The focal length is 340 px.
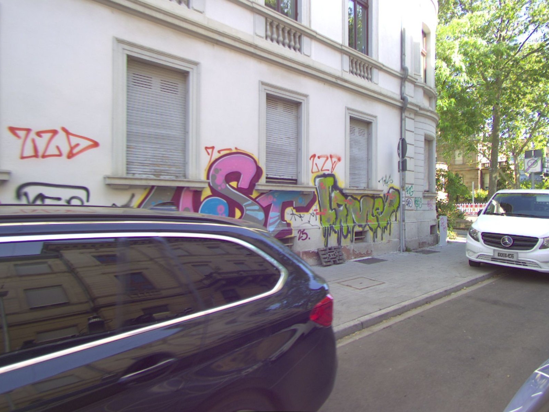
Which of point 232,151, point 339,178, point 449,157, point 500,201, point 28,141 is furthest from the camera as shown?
point 449,157

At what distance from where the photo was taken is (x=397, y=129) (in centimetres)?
1025

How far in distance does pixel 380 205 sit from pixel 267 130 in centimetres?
429

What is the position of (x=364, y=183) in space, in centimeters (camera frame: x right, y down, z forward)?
(250, -60, 944)

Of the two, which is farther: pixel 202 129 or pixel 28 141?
pixel 202 129

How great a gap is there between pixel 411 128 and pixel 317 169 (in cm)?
446

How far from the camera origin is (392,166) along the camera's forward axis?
10.1 metres

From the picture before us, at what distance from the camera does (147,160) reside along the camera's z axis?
5.55m

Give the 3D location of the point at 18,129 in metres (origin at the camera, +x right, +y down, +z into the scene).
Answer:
(-3.29, -0.95, 4.35)

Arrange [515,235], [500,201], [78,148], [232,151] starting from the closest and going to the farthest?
[78,148] < [232,151] < [515,235] < [500,201]

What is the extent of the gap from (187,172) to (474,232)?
21.3 ft

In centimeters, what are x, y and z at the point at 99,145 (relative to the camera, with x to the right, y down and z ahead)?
(-257, -85, 497)

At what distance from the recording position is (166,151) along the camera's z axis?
5.78 metres

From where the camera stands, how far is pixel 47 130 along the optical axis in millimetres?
4538

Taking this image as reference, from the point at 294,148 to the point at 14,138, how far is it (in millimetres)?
5066

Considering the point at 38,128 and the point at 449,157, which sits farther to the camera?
the point at 449,157

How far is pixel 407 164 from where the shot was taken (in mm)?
9697

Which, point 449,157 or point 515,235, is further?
point 449,157

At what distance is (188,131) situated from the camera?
5949 mm

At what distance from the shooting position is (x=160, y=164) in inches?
225

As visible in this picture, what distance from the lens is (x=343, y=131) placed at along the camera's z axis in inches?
338

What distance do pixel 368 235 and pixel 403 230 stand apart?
3.97 feet

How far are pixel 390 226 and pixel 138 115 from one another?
742 centimetres
